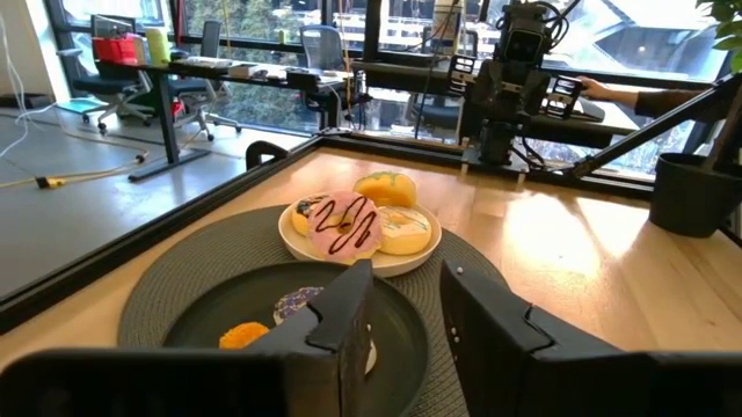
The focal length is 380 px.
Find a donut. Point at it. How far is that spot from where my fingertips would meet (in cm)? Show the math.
Where the fingertips would meet: at (409, 278), depth ≈ 11.0 cm
Donut: at (343, 235), depth ≈ 39.5 cm
Ahead = object depth − fingertip depth = 39.5 − 11.0 = 28.5 cm
Right of the fingertips ≈ -4.2 cm
Down from the fingertips ≈ 0.5 cm
Straight-line distance = √(ahead² + right² + down²) = √(28.5² + (-4.2)² + 0.5²) = 28.8 cm
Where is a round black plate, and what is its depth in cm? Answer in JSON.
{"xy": [238, 301], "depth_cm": 31.7}
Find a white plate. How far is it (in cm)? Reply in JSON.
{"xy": [392, 265], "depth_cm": 37.7}
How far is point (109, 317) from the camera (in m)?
0.309
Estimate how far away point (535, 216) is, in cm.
56.7
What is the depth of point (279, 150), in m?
0.668
